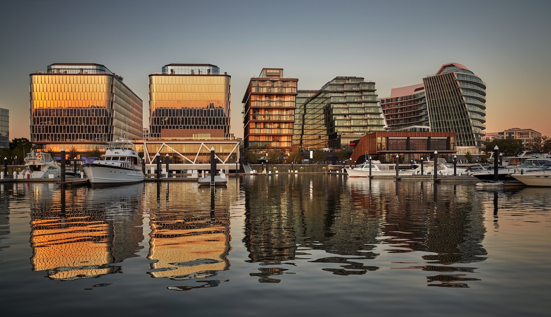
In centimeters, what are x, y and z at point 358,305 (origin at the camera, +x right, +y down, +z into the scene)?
(181, 319, 857)

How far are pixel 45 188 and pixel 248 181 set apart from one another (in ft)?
106

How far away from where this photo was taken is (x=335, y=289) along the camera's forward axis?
31.7ft

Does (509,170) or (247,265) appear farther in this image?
(509,170)

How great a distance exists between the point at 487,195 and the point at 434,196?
5.56m

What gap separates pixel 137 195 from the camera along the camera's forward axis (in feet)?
131

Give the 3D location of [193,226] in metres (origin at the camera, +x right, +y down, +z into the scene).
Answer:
(-4.05, 3.37, 19.55)

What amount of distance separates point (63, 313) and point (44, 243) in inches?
339

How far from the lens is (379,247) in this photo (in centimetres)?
1455

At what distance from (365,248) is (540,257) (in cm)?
567

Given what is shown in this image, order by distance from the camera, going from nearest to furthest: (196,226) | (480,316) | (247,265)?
(480,316)
(247,265)
(196,226)

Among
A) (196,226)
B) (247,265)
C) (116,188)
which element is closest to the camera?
(247,265)

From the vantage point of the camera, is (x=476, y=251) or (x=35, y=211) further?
(x=35, y=211)

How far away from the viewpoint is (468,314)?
26.4 ft

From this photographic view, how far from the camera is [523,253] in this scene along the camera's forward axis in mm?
13734

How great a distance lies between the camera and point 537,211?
25.9 meters

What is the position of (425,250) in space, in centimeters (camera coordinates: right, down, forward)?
(533, 325, 1405)

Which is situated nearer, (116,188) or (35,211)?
(35,211)

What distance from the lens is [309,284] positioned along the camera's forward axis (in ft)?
32.9

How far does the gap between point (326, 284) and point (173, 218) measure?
14.5 m

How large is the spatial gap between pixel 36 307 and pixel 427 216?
20480mm

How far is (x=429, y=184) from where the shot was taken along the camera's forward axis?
199 feet

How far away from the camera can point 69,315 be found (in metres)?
8.10
